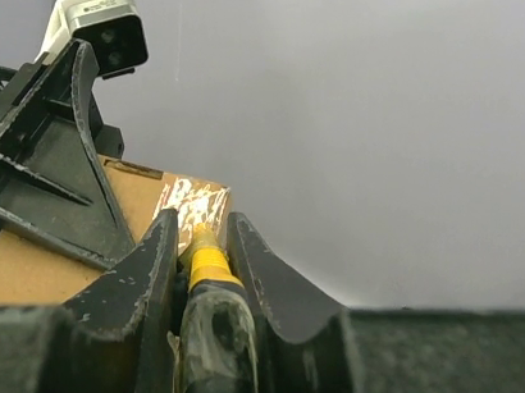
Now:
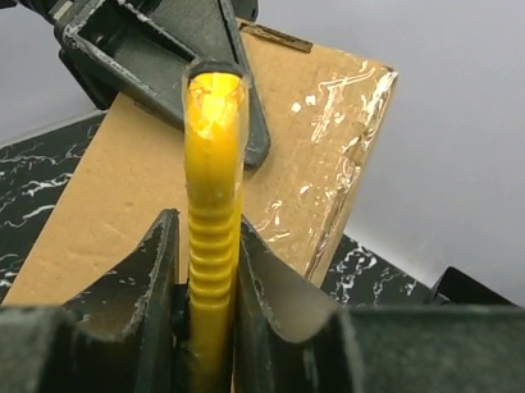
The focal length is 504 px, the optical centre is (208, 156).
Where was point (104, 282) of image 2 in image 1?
on the gripper
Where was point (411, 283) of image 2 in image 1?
hidden
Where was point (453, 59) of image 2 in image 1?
[381, 101]
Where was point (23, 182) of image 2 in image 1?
out of view
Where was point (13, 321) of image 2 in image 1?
on the gripper
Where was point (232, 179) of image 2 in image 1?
moved
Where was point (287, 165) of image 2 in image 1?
hidden
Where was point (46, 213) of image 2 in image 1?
out of view
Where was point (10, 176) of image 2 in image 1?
out of view
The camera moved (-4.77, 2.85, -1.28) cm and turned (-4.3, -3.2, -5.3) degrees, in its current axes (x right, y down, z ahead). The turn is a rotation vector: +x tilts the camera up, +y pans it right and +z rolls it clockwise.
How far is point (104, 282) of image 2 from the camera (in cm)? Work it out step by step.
In image 1: it moves with the camera, so can't triangulate
Depth by eye ~ 9.1 cm
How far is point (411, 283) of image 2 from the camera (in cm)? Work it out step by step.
In image 1: hidden, so can't triangulate
Depth by eye ~ 75.1 cm
